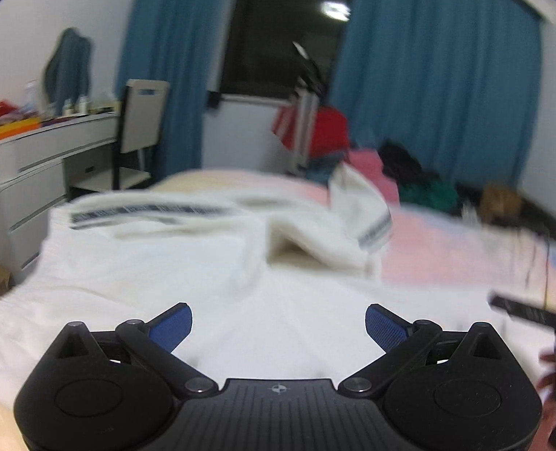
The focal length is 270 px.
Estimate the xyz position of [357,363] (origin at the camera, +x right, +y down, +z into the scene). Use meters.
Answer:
(0.082, 0.140, 0.245)

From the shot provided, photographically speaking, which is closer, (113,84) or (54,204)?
(54,204)

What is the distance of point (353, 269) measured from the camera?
0.364 m

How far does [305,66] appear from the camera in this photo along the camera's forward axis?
3.374 ft

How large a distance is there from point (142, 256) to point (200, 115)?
1.552 metres

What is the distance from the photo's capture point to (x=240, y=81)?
1688 millimetres

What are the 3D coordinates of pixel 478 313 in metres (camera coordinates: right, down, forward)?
(0.333, 0.142, 0.344)

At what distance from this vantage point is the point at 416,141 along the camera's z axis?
5.183 feet

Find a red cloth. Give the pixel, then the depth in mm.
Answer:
(327, 133), 1348 mm

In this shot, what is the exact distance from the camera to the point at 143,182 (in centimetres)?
138.8

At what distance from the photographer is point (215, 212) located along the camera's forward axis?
0.411m

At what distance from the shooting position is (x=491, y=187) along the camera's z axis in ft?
4.566

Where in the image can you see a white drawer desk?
(34,169)

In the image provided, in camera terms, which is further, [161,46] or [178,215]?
[161,46]

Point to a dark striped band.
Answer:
(153, 209)

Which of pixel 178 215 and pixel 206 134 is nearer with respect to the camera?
pixel 178 215

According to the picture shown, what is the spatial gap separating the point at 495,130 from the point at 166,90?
212.9 cm

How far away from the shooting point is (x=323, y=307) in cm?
31.4

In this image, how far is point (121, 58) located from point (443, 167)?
2.399 m

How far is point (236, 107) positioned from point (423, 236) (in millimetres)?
1515

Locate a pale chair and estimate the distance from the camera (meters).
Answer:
(139,133), 1.170 meters
